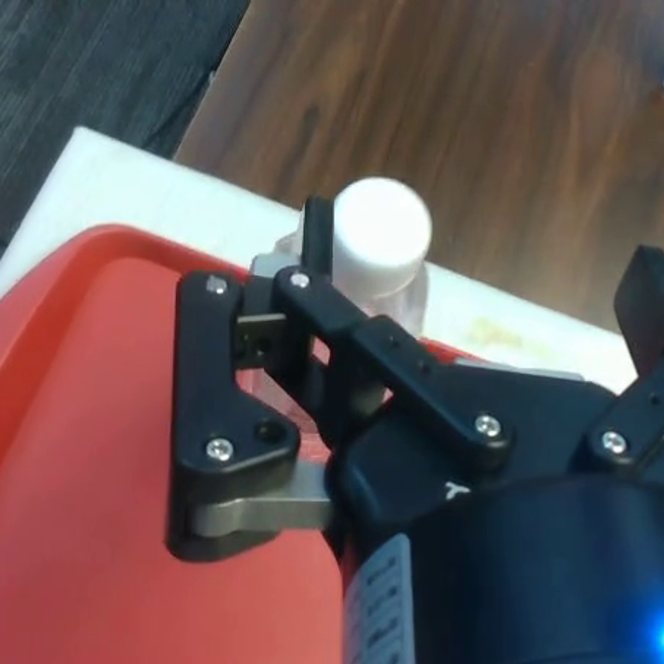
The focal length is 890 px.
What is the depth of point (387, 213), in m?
0.27
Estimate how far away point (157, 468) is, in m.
0.46
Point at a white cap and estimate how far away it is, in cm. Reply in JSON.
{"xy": [380, 216], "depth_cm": 27.1}
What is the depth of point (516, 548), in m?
0.12
